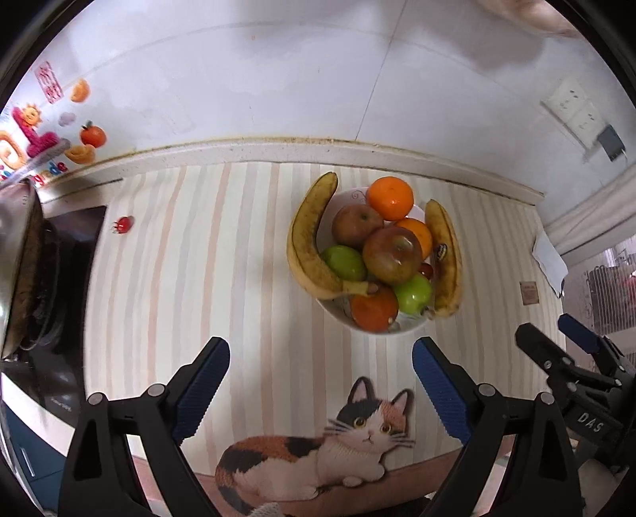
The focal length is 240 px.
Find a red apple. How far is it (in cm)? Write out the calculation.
Pixel: (392, 253)
Edges: (380, 229), (406, 281)
Size in pixels = √((406 - 380)² + (281 - 229)²) = 58 px
Physical size ≈ 5.9 cm
Depth = focal length · physical size / size in pixels = 240 · 5.9 / 58 = 24.4 cm
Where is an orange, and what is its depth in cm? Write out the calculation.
Pixel: (389, 194)
Edges: (374, 181), (408, 213)
Size in pixels = √((408 - 374)² + (213 - 181)²) = 47 px
Physical size ≈ 6.0 cm
Depth = focal length · physical size / size in pixels = 240 · 6.0 / 47 = 30.6 cm
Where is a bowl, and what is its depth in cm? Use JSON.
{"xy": [338, 308], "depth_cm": 29.3}
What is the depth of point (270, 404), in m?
0.262
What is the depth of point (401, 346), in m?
0.304
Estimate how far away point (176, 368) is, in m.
0.257
